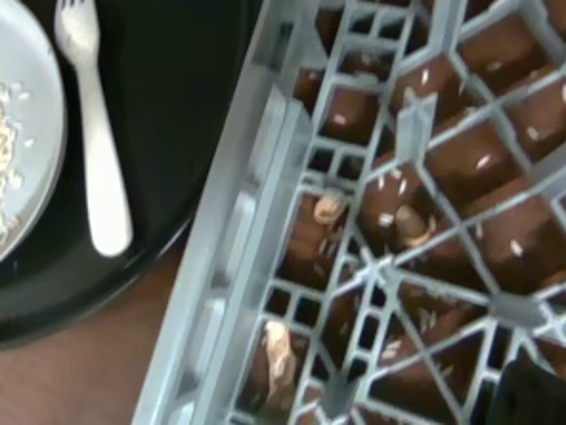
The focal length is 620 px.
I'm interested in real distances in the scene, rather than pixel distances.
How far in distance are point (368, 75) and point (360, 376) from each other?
0.135 metres

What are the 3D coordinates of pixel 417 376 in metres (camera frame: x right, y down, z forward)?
(0.055, 0.068, 0.280)

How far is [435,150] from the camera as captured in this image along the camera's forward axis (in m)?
0.292

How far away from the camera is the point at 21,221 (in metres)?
0.320

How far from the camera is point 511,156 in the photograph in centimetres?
28.6

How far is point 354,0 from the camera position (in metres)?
0.294

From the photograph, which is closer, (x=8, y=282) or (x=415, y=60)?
(x=415, y=60)

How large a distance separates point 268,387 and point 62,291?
11.6 cm

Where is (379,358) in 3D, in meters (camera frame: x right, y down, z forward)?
(0.040, 0.062, 0.281)

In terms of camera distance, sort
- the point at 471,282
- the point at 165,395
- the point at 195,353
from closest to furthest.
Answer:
the point at 165,395
the point at 195,353
the point at 471,282

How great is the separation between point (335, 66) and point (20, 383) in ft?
0.747

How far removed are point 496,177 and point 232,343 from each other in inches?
5.35

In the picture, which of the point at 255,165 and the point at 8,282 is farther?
the point at 8,282

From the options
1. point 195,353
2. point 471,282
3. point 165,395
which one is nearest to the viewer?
point 165,395

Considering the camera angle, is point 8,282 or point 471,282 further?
point 8,282

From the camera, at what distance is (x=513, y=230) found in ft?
0.931

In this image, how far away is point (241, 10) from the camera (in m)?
0.316

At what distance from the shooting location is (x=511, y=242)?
28.4cm

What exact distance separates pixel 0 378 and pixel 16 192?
0.326ft

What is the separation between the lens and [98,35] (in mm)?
323

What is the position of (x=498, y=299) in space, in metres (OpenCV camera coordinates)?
(0.084, 0.034, 0.266)

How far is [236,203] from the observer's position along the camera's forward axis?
23.4 cm

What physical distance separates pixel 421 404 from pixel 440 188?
3.67 inches
